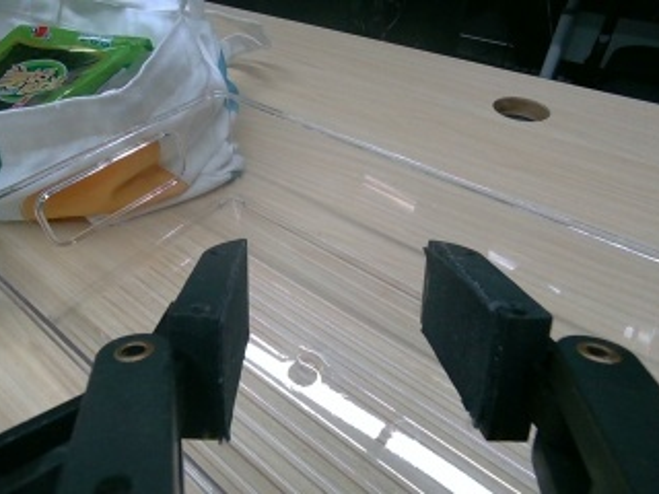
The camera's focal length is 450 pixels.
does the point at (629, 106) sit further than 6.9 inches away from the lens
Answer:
yep
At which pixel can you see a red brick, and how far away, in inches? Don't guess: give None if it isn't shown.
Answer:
None
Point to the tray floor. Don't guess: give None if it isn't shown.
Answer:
(480, 196)
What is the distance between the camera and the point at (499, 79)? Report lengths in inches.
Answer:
~18.4 inches
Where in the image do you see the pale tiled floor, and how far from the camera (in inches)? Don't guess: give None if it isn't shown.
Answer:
None
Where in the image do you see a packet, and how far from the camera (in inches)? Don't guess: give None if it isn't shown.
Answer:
(27, 71), 12.3 inches
